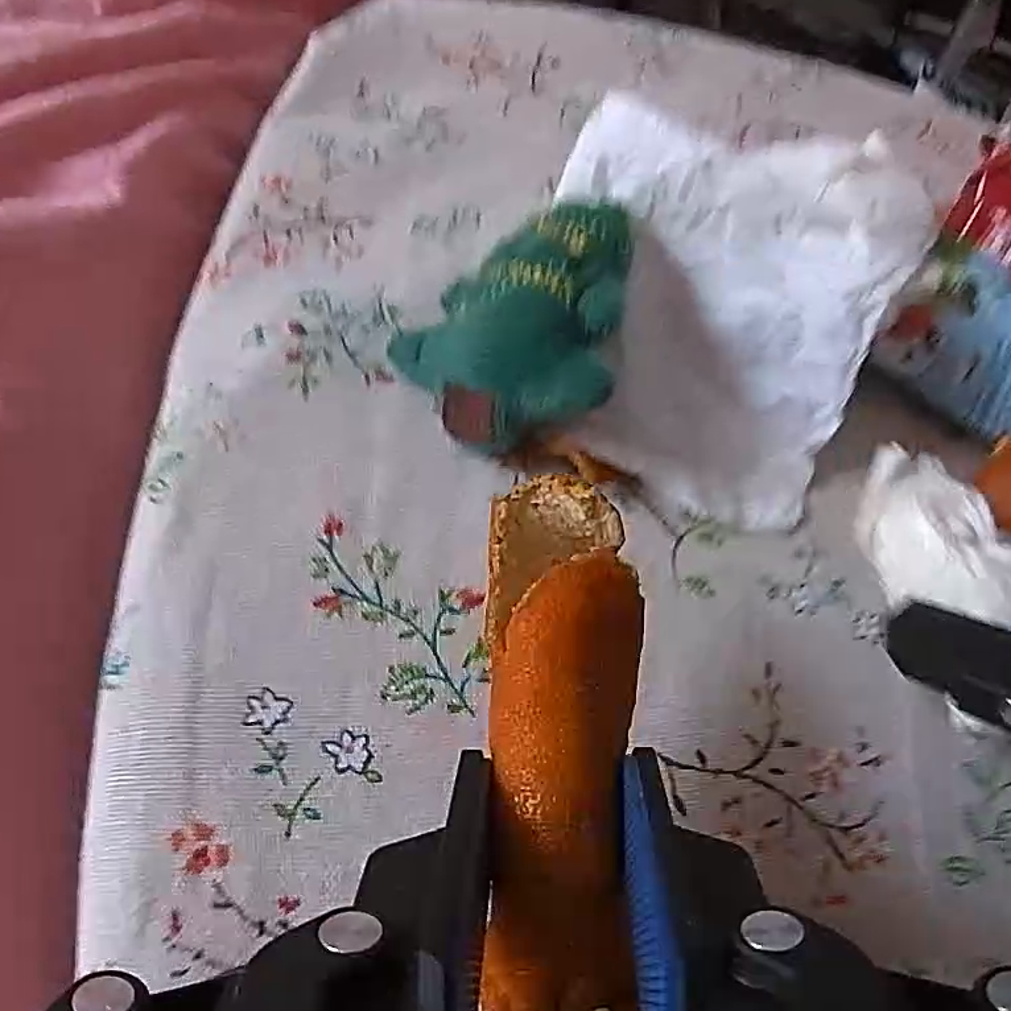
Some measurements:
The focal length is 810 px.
Would the white tissue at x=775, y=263 have to shift left in the image to move horizontally toward the green plush toy?
yes
With pixel x increasing to the right, is the white tissue's x-coordinate minus the image centre's x positive or negative?
positive
